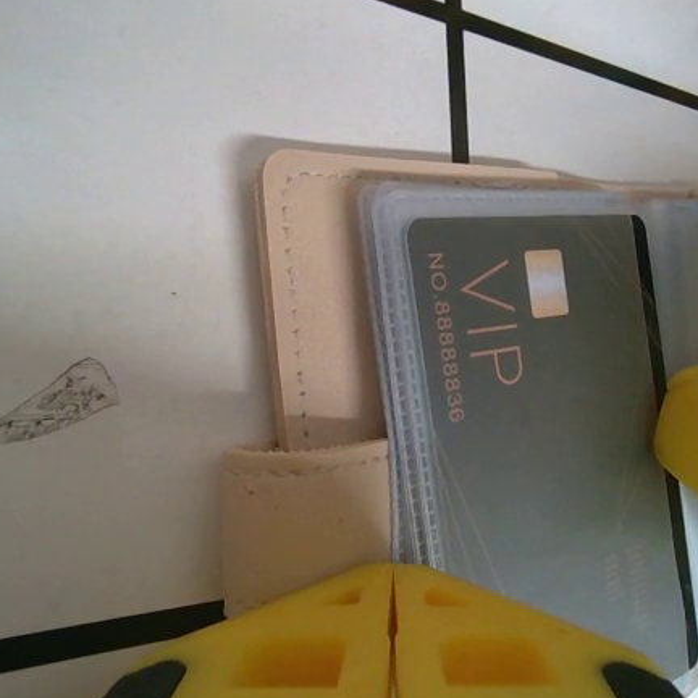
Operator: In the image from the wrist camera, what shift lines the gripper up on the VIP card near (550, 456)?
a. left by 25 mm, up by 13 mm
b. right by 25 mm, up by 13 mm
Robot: b
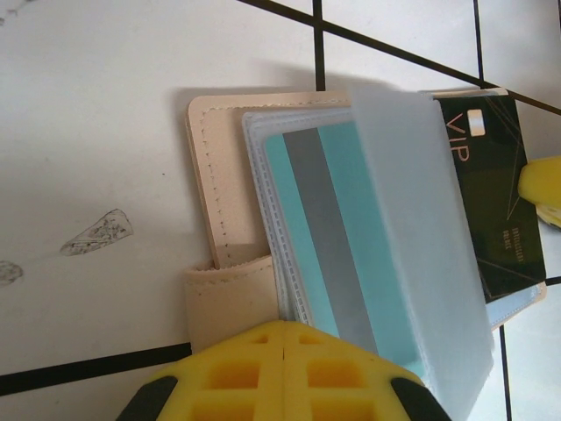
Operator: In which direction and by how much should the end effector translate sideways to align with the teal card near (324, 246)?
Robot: right by 11 mm
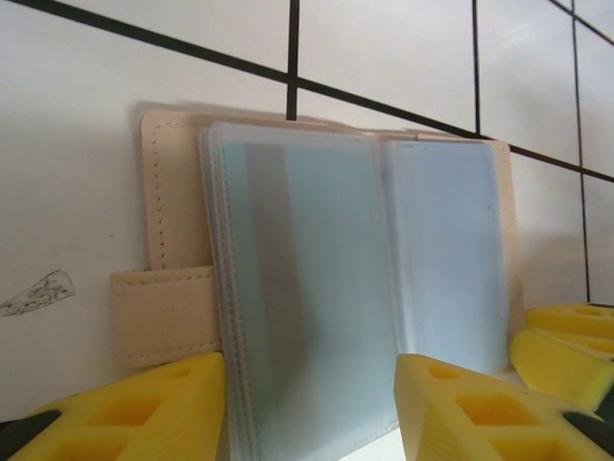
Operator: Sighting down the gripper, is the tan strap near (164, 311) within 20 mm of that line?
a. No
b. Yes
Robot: a
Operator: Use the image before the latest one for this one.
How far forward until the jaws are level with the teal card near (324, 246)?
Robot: 12 mm
